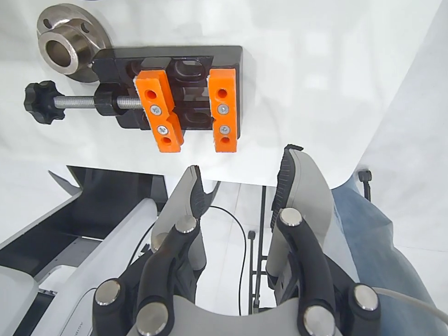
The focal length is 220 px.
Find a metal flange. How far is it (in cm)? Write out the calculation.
Pixel: (65, 45)
Opposite edges: (57, 72), (85, 10)
Span in the image = √((85 − 57)² + (72 − 10)²) = 68 px
Real span ≈ 4.9 cm
Depth = focal length × real span / span in the image = 220 × 4.9 / 68 = 15.9 cm
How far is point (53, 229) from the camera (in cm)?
54.0
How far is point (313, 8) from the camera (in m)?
0.136
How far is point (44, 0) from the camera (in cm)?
14.7
